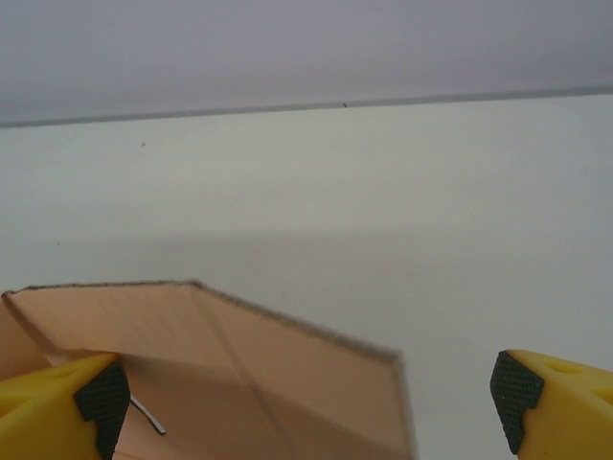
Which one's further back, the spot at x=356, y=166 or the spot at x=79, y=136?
Of the two, the spot at x=356, y=166 and the spot at x=79, y=136, the farther is the spot at x=79, y=136.
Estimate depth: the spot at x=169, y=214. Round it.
From where the picture was taken, the spot at x=169, y=214 is about 36 cm away.
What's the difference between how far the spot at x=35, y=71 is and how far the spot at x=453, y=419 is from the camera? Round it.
Behind the spot at x=453, y=419, at a greater camera distance, sits the spot at x=35, y=71, by 24 cm.
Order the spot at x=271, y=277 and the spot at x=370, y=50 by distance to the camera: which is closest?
The spot at x=271, y=277 and the spot at x=370, y=50 differ in depth, and the closer of them is the spot at x=271, y=277.
